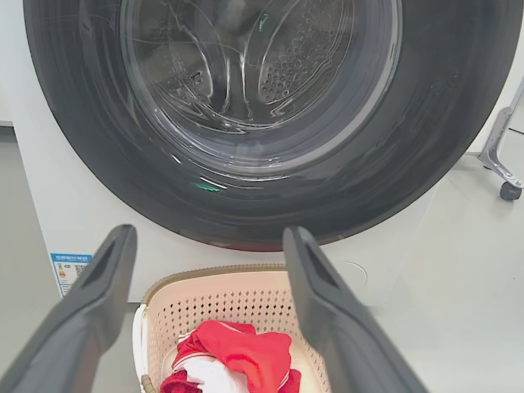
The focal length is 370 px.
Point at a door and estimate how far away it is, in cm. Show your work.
Pixel: (451, 61)
Edge pixels: (38, 80), (504, 80)
Span in the image = 504 - 38 = 466 px
True span ≈ 46.5 cm
Distance = focal length * true span / span in the image = 370 * 46.5 / 466 = 36.9 cm
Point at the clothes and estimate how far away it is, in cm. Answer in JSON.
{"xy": [238, 357], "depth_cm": 47.6}
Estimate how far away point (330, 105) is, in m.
0.478
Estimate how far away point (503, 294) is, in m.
0.766
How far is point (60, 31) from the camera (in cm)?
37.6
